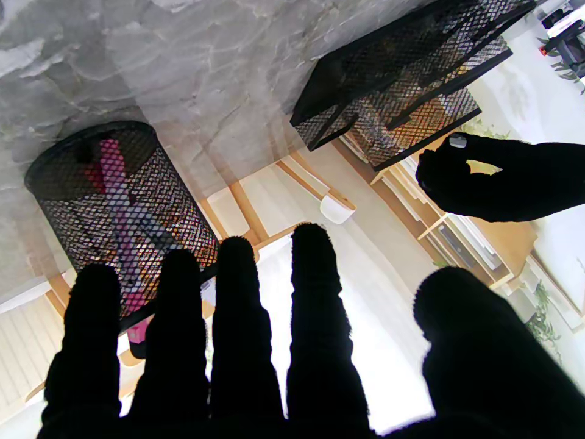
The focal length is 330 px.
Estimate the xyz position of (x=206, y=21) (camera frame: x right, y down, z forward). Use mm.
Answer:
(-37, -86, 141)

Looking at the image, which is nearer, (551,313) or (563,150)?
(563,150)

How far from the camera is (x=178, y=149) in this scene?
0.830 ft

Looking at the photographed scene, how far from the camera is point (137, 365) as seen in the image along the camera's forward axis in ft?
1.256

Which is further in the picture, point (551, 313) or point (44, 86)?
point (551, 313)

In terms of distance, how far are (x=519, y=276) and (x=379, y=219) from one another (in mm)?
248

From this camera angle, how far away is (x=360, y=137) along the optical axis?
13.91 inches

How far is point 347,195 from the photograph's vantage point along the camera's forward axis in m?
0.543

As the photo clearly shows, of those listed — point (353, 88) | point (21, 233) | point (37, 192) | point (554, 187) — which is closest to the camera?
point (37, 192)

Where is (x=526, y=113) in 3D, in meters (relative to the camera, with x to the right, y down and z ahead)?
(0.480, -0.219, 0.752)

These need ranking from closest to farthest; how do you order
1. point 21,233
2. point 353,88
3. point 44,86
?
point 44,86
point 21,233
point 353,88

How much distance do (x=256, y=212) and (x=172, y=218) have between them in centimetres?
30.8

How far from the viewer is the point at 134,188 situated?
0.582 ft

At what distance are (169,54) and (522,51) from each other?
36.63 inches

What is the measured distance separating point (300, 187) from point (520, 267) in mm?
383

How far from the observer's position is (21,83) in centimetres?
10.8

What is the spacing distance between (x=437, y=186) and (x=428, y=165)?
0.022m

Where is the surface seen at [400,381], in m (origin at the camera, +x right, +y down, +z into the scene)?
(0.136, 0.208, 0.444)

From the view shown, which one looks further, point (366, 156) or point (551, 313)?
point (551, 313)

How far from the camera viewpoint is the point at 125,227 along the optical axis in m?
0.170

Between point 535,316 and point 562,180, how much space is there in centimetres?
33.5

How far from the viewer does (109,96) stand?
0.146m

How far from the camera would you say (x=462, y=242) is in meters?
0.561
